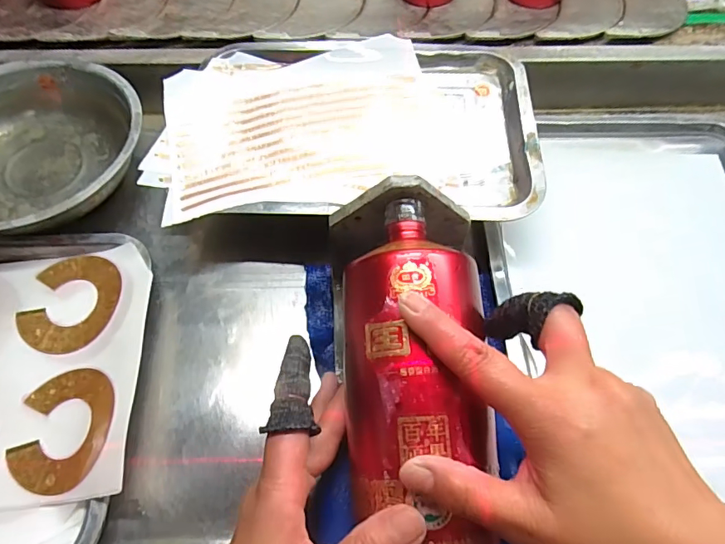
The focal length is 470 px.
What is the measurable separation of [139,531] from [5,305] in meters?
0.215

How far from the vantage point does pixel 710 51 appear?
51.4cm

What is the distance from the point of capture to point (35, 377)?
13.62 inches

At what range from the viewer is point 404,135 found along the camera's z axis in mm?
426

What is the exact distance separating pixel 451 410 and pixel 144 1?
1.893 feet

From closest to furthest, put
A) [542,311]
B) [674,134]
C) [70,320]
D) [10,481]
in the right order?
[542,311], [10,481], [70,320], [674,134]

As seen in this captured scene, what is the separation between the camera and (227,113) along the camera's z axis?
0.423 meters

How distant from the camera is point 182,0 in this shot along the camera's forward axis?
1.786 ft

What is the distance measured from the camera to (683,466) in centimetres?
20.1

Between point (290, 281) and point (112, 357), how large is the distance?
147mm

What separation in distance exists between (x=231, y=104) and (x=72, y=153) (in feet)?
0.541

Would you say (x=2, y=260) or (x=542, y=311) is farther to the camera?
(x=2, y=260)

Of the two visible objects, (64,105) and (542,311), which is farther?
(64,105)

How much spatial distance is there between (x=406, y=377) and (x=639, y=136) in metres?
0.429

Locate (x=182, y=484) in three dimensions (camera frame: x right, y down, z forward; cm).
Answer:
(-12.3, 14.6, 31.6)

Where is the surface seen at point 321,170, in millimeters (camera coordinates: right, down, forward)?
(-35, -86, 400)

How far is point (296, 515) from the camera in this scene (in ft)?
0.730

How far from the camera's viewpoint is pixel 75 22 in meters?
0.521

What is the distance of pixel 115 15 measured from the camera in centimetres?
53.0

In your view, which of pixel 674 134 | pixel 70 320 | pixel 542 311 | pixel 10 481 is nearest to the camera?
pixel 542 311

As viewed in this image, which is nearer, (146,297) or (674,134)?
(146,297)

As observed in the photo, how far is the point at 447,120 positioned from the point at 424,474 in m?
0.328

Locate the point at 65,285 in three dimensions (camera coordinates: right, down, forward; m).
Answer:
(-0.246, 0.011, 0.384)
